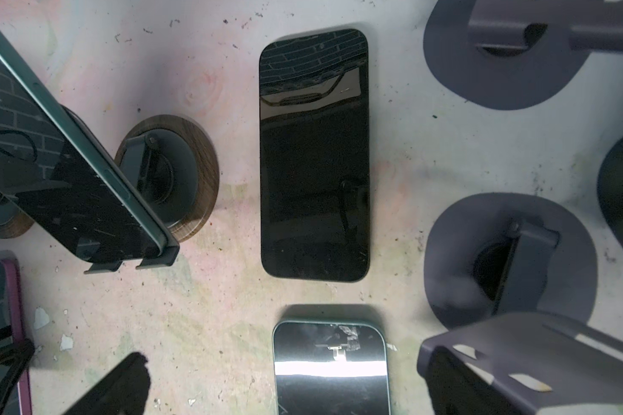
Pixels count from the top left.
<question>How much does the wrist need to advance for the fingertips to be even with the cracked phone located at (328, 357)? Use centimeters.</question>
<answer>about 5.8cm</answer>
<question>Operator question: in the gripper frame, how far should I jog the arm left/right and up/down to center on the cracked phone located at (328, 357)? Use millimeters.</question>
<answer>right: 30mm, then down: 77mm</answer>
